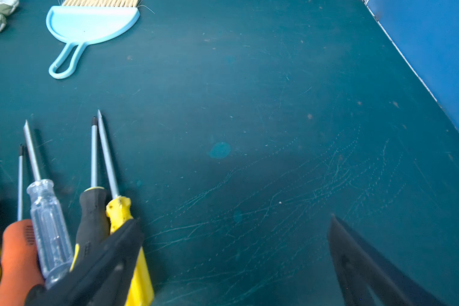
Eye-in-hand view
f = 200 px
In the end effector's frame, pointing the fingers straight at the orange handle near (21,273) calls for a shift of 12.8 cm left and 4.4 cm down.
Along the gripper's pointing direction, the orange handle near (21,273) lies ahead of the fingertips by 0.9 cm.
